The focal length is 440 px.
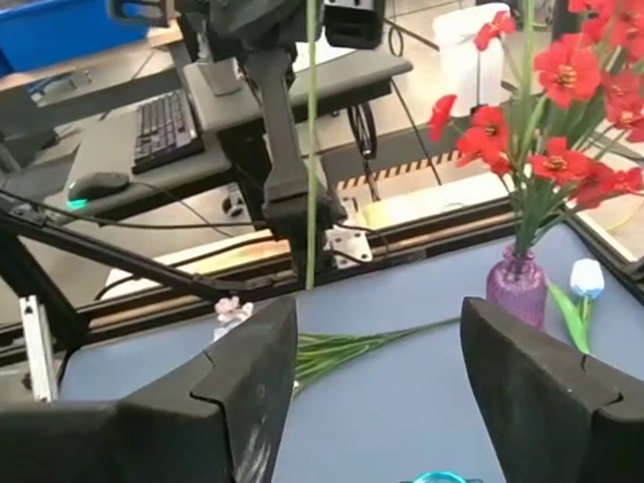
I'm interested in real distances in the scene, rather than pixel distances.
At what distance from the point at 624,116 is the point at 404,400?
33.2 cm

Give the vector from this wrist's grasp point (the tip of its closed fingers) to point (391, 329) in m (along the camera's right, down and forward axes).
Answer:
(0.072, 0.091, 0.431)

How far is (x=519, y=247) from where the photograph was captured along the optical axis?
398 millimetres

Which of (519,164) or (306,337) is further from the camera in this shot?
(306,337)

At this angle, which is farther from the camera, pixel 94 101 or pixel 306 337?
pixel 94 101

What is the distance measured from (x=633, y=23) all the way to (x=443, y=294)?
37.3 centimetres

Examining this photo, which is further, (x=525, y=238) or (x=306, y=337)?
(x=306, y=337)

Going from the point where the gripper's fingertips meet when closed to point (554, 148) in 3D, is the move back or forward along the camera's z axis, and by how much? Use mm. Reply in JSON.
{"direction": "forward", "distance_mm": 177}

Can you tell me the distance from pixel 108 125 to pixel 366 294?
3.196 ft

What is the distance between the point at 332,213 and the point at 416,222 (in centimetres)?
16.8

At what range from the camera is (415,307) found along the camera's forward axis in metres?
0.56

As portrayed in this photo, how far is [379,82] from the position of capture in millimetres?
882

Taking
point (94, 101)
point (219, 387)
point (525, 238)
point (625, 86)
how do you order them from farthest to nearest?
point (94, 101)
point (525, 238)
point (625, 86)
point (219, 387)

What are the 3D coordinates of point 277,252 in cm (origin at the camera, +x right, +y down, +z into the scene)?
(-7.0, 1.8, 68.8)

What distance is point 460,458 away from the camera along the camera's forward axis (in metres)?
0.40

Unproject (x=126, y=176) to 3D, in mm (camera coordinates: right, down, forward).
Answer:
(-393, -132, 889)

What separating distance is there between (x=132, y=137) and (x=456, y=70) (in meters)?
2.35

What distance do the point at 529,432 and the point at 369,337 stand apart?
1.505 ft

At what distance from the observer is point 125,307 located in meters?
0.67

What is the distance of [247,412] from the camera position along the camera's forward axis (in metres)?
0.07

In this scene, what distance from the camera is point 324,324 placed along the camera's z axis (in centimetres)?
57.0

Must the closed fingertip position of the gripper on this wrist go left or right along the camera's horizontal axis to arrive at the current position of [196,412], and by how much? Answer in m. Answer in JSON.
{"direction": "left", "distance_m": 0.032}

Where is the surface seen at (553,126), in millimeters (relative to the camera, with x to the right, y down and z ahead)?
(156, -77, 283)

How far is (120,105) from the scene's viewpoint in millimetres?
2533

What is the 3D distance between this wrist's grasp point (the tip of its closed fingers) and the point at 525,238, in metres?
0.32

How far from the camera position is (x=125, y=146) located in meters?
1.03

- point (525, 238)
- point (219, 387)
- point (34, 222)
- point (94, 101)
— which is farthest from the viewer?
point (94, 101)
